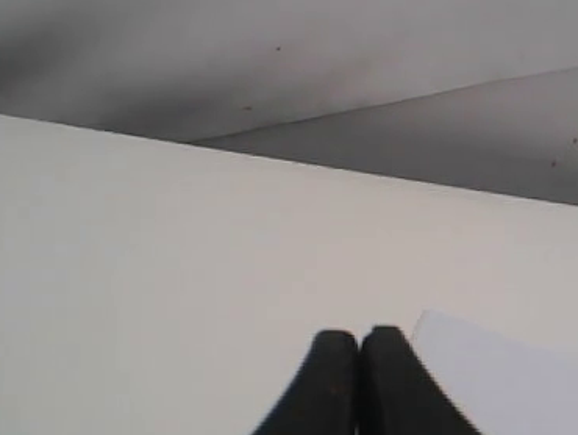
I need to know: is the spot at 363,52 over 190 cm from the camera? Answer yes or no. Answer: No
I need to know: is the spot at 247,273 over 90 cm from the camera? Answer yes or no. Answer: No
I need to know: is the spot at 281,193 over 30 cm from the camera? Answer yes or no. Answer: Yes
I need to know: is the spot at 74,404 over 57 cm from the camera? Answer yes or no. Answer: No
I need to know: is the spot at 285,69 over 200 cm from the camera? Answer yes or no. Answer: No
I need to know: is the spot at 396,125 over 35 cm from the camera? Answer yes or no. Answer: Yes
